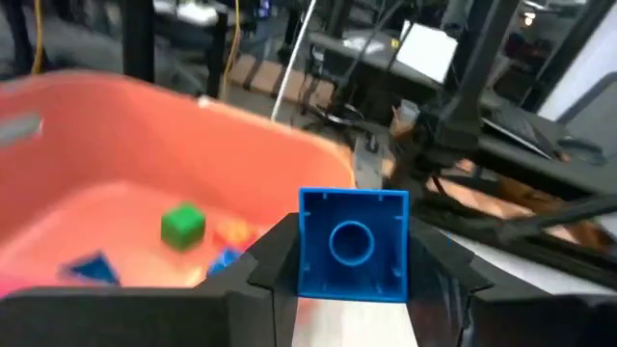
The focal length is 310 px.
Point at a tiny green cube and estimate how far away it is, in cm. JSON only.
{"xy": [181, 224], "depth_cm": 28.2}
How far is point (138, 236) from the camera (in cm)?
29.3
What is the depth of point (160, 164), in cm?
32.3
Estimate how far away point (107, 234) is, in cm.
28.4
